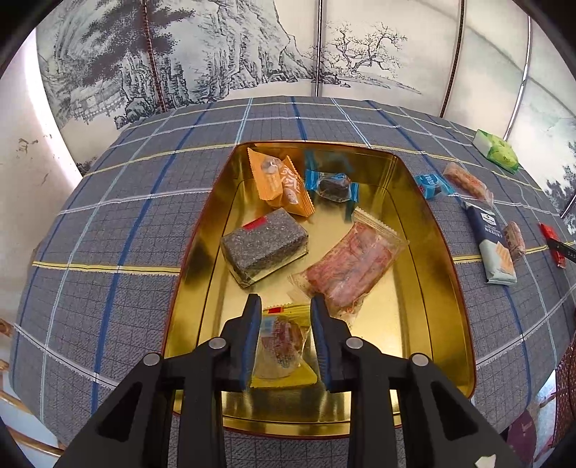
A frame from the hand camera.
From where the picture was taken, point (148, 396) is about 2 inches away.
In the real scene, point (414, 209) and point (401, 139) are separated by 10 inches, point to point.
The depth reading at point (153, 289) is 7 inches.
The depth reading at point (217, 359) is 3 inches.
